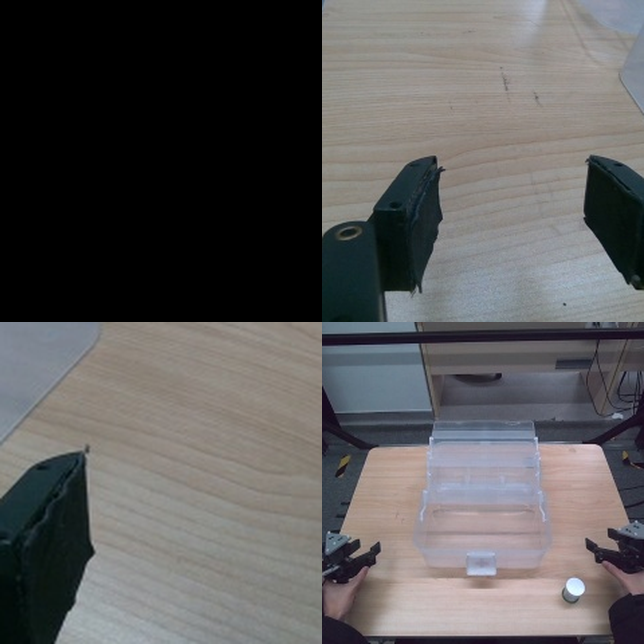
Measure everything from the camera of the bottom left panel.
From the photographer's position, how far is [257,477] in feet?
0.619

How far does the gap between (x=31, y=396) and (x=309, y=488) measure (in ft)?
0.433

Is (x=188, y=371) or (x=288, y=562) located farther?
(x=188, y=371)

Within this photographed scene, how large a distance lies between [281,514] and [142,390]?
3.62 inches

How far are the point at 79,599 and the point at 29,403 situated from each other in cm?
10.0

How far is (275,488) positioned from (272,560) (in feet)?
0.103

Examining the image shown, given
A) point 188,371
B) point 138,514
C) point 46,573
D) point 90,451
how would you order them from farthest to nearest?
point 188,371, point 90,451, point 138,514, point 46,573

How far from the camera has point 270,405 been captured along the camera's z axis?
211 millimetres

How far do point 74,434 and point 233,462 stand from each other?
0.072m

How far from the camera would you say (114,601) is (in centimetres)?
16.5

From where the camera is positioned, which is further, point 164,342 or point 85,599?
point 164,342

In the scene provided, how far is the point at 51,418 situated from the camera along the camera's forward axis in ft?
0.723

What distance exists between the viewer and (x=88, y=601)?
0.545ft

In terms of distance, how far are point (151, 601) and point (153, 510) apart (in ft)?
0.120

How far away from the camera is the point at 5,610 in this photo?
72 mm

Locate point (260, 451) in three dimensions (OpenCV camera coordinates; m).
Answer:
(0.042, -0.013, 0.197)

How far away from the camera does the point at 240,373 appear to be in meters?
0.226

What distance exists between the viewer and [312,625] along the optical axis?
0.152 m

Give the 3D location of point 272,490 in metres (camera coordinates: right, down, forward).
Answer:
(0.044, 0.003, 0.184)

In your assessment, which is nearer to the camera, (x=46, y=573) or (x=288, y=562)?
(x=46, y=573)

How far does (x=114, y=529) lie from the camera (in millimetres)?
182

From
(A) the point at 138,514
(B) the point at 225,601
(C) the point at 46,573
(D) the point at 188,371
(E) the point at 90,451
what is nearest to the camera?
(C) the point at 46,573

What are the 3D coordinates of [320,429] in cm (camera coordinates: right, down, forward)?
(7.0, -2.3, 20.0)
